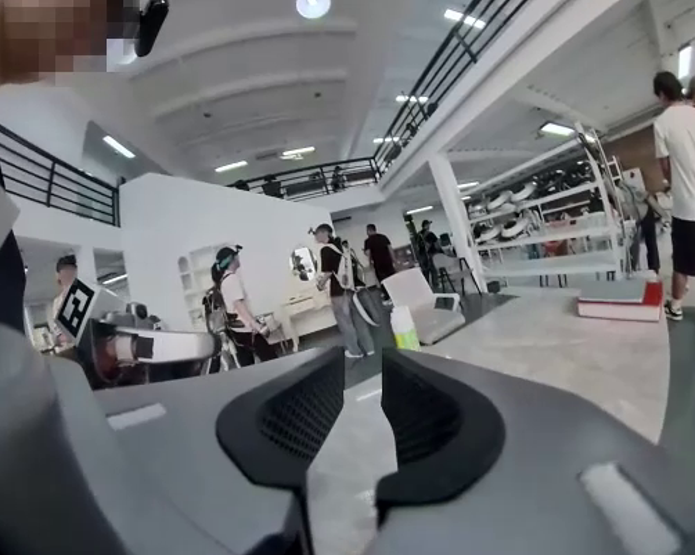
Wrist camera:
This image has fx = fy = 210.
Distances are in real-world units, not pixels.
the point at (510, 366) ↔ the point at (537, 123) distance	4.7 metres
the point at (274, 237) ↔ the point at (382, 213) distance	3.6 metres
the point at (468, 154) ↔ the point at (508, 172) distance	2.1 metres
